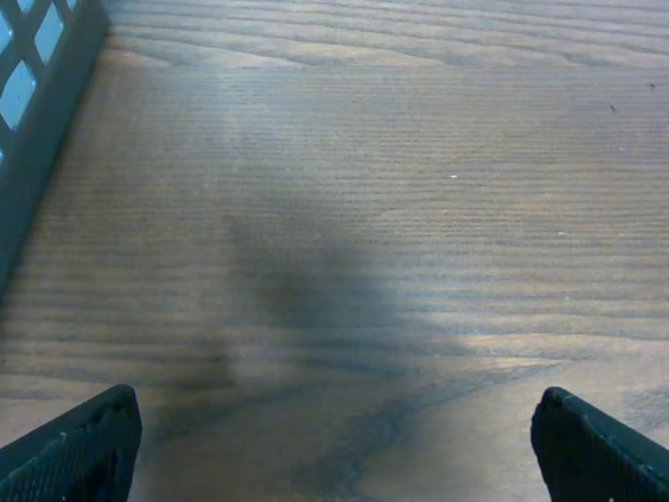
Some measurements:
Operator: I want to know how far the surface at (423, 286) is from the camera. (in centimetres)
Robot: 20 cm.
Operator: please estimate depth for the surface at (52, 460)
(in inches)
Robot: 3 in.
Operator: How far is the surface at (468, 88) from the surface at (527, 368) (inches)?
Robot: 6 in.
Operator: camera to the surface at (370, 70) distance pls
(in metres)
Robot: 0.26 m.
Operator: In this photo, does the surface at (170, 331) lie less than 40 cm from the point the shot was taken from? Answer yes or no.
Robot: Yes.
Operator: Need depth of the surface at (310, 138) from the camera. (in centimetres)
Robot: 24 cm.
